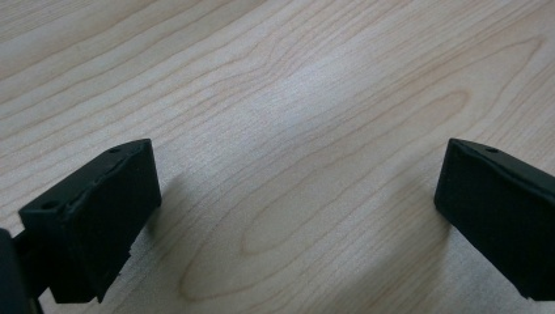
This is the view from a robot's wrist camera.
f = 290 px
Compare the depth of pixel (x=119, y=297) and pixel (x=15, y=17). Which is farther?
Pixel (x=15, y=17)
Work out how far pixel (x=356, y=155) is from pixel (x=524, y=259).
Approximately 54mm
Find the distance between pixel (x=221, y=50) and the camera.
Approximately 121mm
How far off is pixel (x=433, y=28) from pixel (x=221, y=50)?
Approximately 94mm
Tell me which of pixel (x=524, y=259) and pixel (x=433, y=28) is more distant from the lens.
Pixel (x=433, y=28)
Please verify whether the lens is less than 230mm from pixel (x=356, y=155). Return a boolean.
True
